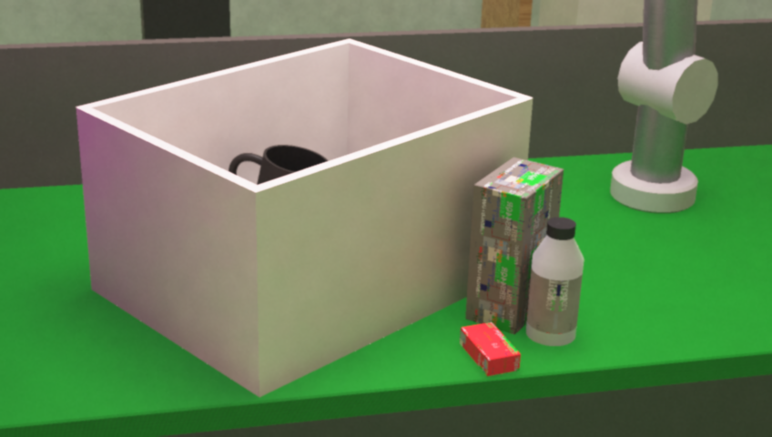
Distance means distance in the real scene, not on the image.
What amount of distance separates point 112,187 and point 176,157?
0.14 m

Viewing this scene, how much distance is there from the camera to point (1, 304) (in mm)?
1332

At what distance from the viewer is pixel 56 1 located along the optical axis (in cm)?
453.0

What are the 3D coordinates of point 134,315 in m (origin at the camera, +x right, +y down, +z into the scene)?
(-0.276, 0.106, 1.315)

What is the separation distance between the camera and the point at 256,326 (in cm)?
114.8

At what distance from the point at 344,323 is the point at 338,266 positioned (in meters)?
0.07

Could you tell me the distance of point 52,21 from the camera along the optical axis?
455.8 cm

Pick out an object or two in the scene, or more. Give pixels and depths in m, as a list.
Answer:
- box (508, 239): 1.265 m

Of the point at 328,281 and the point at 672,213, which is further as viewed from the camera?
the point at 672,213

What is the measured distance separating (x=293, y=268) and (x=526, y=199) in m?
0.26

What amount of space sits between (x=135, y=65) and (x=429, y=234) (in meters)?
0.64

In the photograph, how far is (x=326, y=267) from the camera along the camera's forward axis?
118.9 cm

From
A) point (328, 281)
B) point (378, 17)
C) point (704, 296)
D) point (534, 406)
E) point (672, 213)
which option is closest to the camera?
point (328, 281)

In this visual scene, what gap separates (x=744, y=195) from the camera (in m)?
1.67

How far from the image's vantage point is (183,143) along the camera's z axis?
1383mm

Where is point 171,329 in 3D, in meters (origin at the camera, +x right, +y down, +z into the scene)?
(-0.226, 0.117, 1.265)

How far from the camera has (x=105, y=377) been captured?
1204 millimetres

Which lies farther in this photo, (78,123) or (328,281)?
(78,123)
